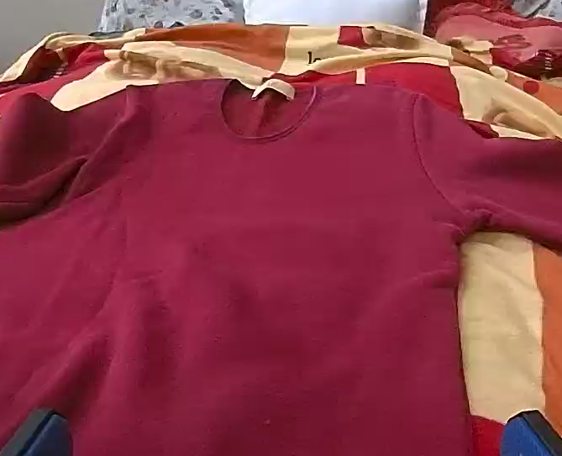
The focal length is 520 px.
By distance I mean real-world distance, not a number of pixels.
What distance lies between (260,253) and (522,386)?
180 mm

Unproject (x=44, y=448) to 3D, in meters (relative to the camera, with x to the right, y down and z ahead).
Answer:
(-0.049, 0.044, 0.091)

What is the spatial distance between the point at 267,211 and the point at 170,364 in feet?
0.53

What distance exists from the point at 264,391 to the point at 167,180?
251 millimetres

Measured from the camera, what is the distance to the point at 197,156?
0.46 metres

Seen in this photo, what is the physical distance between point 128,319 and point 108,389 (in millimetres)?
53

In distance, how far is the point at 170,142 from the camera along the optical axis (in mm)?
494

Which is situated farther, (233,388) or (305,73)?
(305,73)

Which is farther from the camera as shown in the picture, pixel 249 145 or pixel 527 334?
pixel 249 145

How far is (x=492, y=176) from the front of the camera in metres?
0.40

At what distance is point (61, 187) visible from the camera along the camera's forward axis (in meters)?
0.43

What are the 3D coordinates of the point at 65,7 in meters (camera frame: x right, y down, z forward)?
(-0.708, -0.738, 1.496)

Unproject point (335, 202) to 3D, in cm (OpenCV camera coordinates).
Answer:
(4.0, -1.9, 37.9)

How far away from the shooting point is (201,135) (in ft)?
1.61

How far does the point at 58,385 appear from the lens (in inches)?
9.05

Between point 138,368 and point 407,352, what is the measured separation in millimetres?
134

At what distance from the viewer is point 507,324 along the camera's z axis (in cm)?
27.5

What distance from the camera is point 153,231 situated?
36.5 cm

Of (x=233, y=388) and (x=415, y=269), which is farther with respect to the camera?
(x=415, y=269)

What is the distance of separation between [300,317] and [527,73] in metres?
0.84

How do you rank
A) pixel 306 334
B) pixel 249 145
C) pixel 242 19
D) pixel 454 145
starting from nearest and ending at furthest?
pixel 306 334 → pixel 454 145 → pixel 249 145 → pixel 242 19

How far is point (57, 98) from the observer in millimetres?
585

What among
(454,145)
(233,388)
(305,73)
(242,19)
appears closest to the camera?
(233,388)
